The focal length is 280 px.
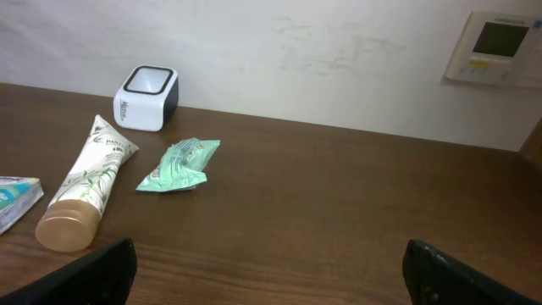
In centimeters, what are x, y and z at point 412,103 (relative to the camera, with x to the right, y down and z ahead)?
(30.9, -10.2, 58.6)

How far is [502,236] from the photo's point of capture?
1.216ft

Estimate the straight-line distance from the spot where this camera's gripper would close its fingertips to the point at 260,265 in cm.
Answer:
21.0

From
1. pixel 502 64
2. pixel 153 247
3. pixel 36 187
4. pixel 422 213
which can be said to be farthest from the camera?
pixel 502 64

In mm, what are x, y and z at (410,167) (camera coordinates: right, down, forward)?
(262, 29, 505)

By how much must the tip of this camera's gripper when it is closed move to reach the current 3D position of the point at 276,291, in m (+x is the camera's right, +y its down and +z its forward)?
(0.008, 0.100, 0.170)

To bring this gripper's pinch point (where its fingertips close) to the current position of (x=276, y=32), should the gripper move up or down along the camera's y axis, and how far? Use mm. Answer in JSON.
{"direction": "up", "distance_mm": 268}

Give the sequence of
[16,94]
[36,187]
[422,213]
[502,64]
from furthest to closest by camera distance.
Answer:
[16,94] > [502,64] > [422,213] > [36,187]

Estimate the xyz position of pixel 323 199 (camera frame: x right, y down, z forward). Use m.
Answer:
(0.080, 0.069, 0.395)

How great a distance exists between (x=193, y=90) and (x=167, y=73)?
7.7 centimetres

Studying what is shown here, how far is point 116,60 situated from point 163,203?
1.318 ft

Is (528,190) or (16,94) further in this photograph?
(16,94)

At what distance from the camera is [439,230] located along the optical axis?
36.7 cm

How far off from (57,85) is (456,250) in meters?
0.817

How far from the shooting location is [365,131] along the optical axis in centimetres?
62.6

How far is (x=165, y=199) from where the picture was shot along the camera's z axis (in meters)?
0.357

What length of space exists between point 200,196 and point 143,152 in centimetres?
14.6

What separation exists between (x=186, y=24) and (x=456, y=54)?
1.733ft

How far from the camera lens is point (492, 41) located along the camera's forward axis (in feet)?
1.664

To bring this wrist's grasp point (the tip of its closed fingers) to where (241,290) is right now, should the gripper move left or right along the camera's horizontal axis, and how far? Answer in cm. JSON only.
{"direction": "left", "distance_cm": 2.5}

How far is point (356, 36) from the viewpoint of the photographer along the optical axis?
1.730ft

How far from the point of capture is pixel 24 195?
0.301 metres

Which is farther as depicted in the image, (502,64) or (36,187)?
(502,64)

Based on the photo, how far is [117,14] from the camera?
1.779 ft

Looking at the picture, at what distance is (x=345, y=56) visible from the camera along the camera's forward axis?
547 mm

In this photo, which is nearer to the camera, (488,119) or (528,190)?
(528,190)

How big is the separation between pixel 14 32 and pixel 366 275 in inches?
31.07
